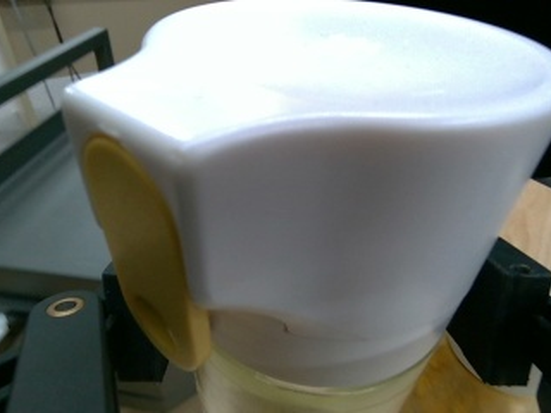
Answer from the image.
[request] What's the depth to the spot at <544, 214>?
[reply] approximately 47.2 centimeters
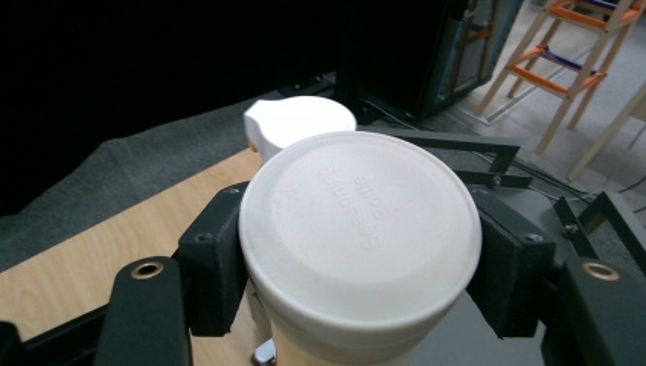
[request] What's the depth to the spot at <328, 183>?
[reply] approximately 8.8 centimeters
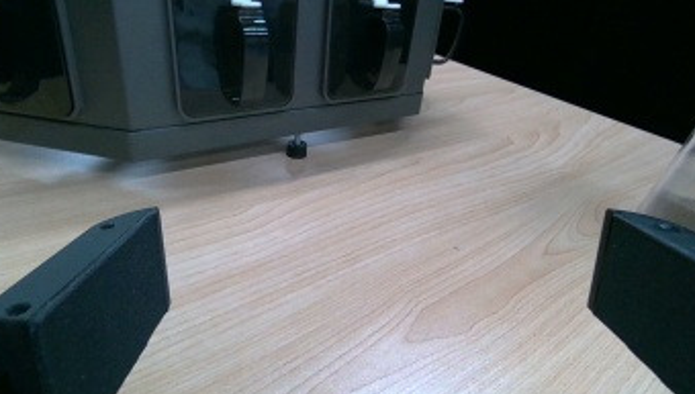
[request] What's the depth to the spot at <105, 321>?
[reply] approximately 7.1 centimeters
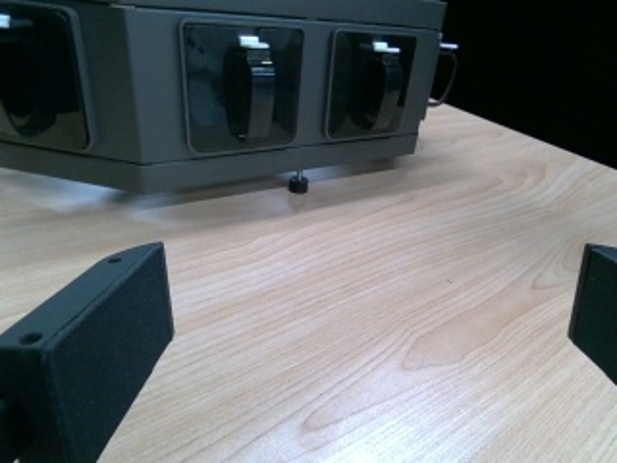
[request] What's the depth to the spot at <176, 184>?
[reply] approximately 29.5 centimeters
